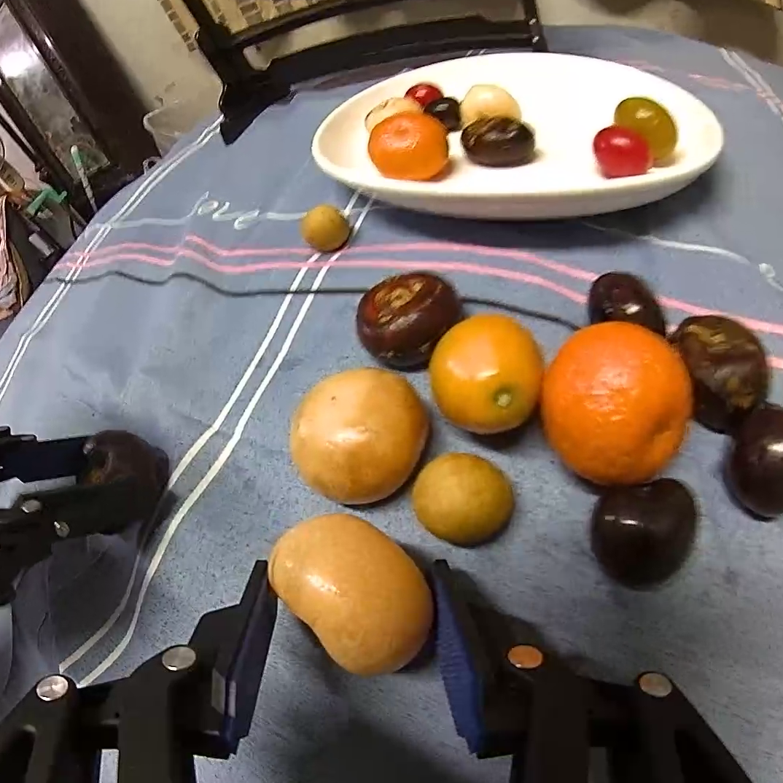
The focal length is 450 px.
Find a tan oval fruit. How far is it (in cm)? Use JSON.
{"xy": [353, 596], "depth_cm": 9.5}
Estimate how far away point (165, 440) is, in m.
0.197
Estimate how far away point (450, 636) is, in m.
0.090
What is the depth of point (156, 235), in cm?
31.2
